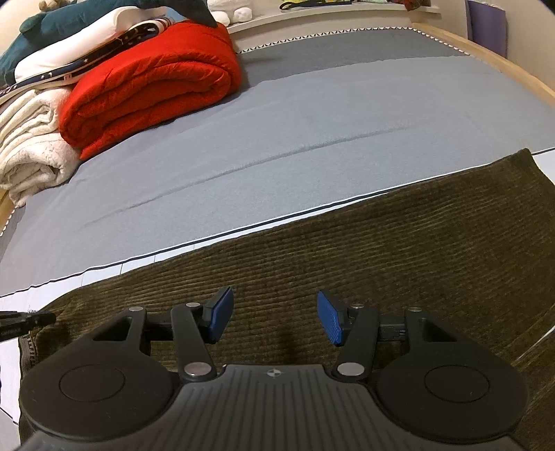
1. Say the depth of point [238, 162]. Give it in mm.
435 mm.
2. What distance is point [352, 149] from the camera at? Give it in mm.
382 mm.
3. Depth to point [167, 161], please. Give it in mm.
514 mm.
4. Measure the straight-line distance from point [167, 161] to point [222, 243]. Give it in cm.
31.1 cm.
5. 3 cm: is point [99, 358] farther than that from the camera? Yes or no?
Yes.
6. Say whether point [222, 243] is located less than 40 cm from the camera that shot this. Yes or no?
Yes.
